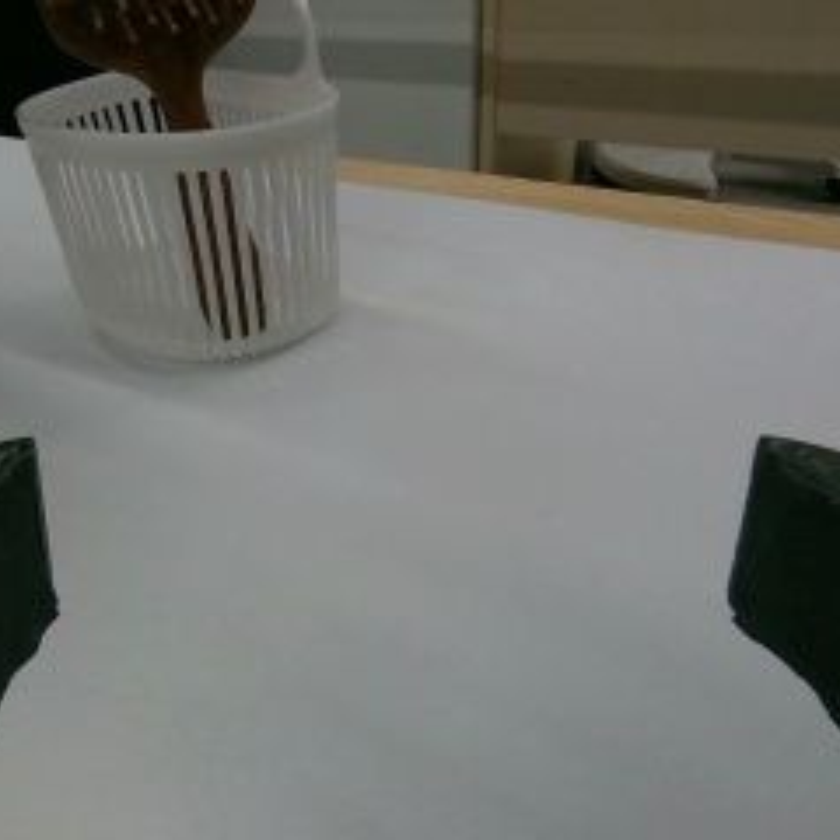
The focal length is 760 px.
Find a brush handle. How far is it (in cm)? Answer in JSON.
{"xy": [180, 71], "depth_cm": 29.0}
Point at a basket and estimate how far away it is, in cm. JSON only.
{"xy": [197, 246], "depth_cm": 28.3}
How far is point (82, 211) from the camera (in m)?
0.292
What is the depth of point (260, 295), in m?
0.301
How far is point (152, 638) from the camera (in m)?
0.209
